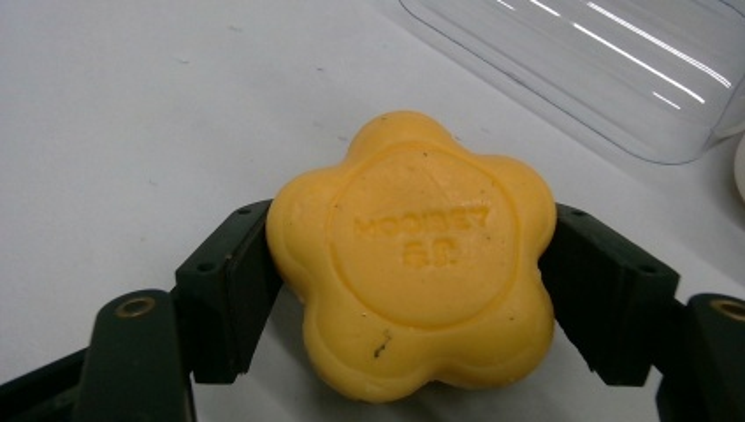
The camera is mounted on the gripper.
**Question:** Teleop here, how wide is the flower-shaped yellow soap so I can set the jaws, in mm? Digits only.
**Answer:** 51

